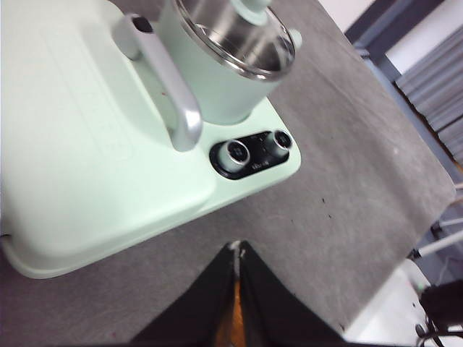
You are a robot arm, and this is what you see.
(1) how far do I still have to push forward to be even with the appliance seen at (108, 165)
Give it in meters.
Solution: 0.137
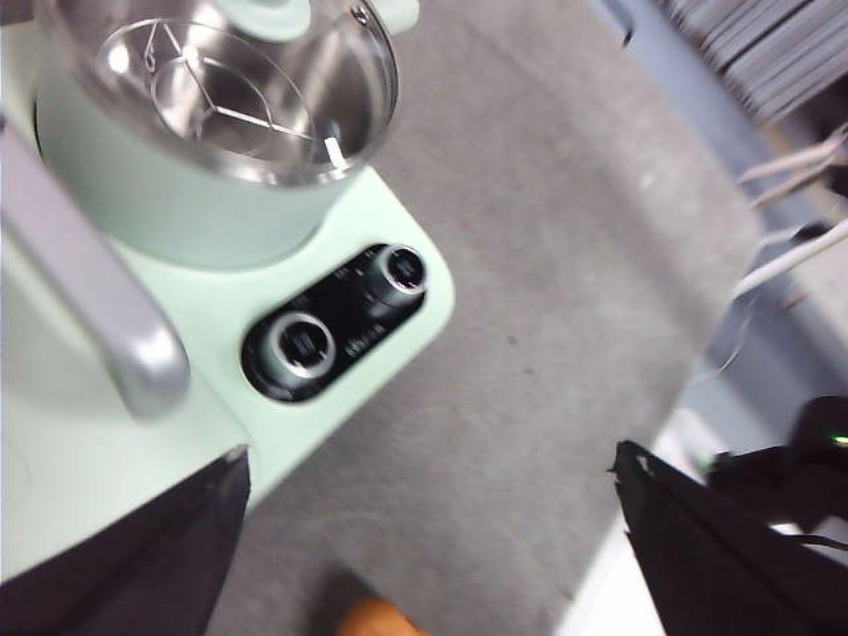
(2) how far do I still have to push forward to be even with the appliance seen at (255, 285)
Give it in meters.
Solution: 0.202
